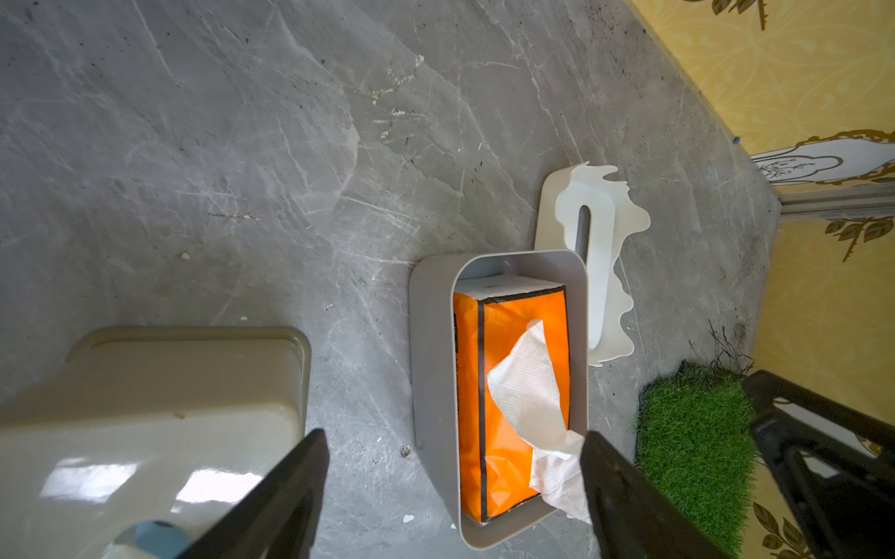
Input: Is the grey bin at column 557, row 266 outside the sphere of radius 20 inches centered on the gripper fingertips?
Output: nope
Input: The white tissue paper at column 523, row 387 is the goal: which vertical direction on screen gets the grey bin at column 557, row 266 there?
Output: down
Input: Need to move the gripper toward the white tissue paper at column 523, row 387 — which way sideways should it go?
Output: right
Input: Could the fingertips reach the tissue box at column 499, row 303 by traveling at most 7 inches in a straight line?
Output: yep
